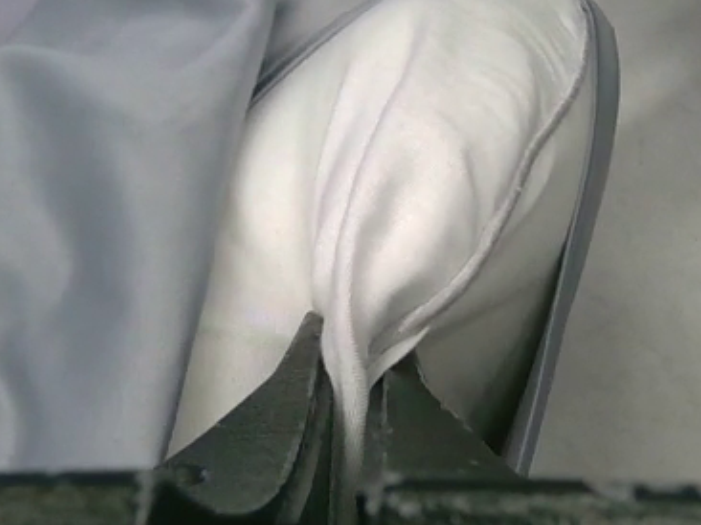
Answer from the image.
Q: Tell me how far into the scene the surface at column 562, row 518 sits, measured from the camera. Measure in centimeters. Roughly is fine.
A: It's roughly 3 cm from the lens.
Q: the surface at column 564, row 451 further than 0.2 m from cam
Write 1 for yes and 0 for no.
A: 1
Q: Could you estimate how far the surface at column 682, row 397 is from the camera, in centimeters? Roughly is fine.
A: 46 cm.
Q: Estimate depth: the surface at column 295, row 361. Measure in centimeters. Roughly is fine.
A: Looks like 12 cm.
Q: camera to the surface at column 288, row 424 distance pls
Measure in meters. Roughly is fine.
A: It's roughly 0.09 m from the lens.
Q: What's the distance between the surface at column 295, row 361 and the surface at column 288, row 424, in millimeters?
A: That's roughly 25 mm.
